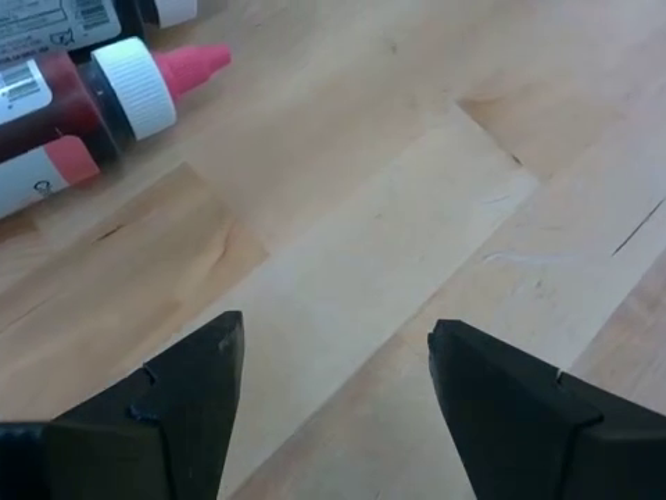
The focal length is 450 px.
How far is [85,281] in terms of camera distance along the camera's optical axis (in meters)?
0.129

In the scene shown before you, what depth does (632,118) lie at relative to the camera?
0.187m

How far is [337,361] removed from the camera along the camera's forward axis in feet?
0.443

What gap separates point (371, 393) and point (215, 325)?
60mm

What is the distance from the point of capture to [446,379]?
3.84 inches

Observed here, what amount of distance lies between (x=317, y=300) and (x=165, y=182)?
0.205 ft

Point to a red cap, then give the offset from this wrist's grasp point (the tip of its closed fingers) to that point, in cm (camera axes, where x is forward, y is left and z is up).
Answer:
(190, 65), offset (2.5, 4.5, 7.7)

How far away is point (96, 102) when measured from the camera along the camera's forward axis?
11.9cm

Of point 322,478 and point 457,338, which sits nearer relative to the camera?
point 457,338

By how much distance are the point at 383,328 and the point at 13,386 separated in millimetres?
108

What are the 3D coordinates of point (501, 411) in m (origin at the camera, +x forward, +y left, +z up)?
(0.078, -0.028, -0.027)

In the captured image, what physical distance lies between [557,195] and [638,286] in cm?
4.1

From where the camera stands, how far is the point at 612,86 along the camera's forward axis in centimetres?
19.1

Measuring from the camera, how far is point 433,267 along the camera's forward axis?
151mm

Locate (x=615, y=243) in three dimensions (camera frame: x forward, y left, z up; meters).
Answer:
(0.166, -0.099, 0.002)

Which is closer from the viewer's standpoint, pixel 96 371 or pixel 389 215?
pixel 96 371

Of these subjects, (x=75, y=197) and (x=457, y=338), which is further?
(x=75, y=197)

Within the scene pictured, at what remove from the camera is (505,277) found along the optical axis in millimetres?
154
